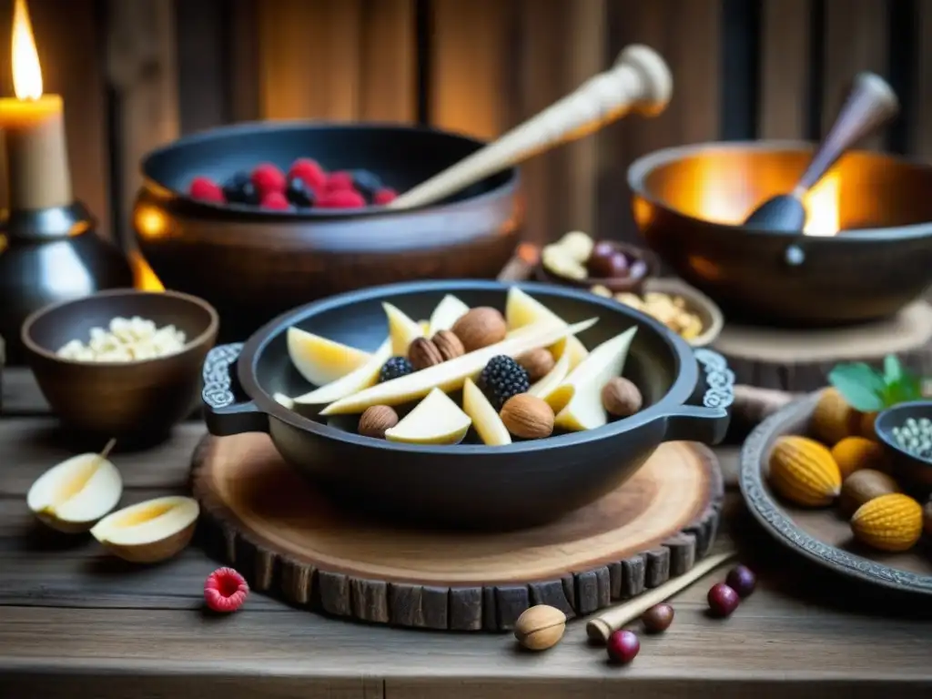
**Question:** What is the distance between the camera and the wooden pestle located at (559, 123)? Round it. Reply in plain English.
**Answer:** The estimated depth of the wooden pestle located at (559, 123) from the camera is 1.42 metres.

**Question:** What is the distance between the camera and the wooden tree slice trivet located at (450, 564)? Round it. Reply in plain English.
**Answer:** The estimated depth of the wooden tree slice trivet located at (450, 564) from the camera is 1.09 metres.

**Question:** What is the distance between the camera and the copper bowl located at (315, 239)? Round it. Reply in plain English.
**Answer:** The estimated depth of the copper bowl located at (315, 239) from the camera is 1.32 metres.

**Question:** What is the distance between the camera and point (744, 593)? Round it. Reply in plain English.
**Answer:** The estimated depth of point (744, 593) from the camera is 1.11 metres.

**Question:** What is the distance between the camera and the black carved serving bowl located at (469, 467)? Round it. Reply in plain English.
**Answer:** The estimated depth of the black carved serving bowl located at (469, 467) from the camera is 1.05 metres.

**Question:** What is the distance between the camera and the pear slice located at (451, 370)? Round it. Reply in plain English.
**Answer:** The estimated depth of the pear slice located at (451, 370) from the camera is 1.17 metres.

